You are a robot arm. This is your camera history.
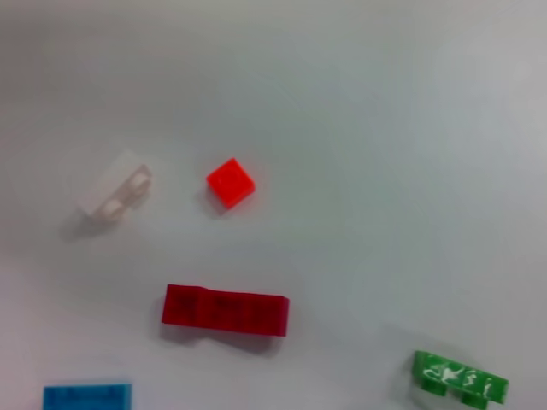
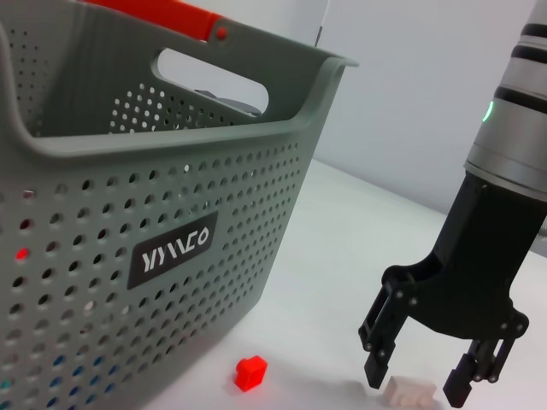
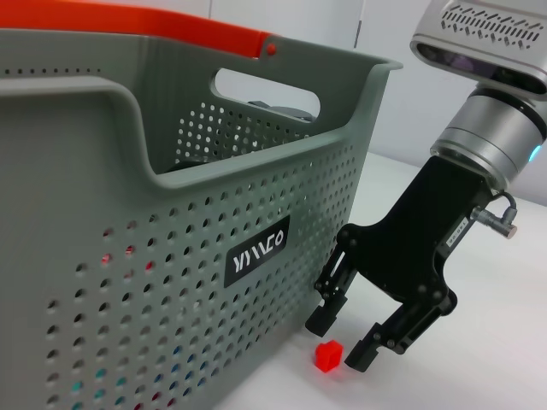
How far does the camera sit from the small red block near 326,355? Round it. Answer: 35 cm, roughly.
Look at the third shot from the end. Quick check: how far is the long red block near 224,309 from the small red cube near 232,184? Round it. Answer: It comes to 5 cm.
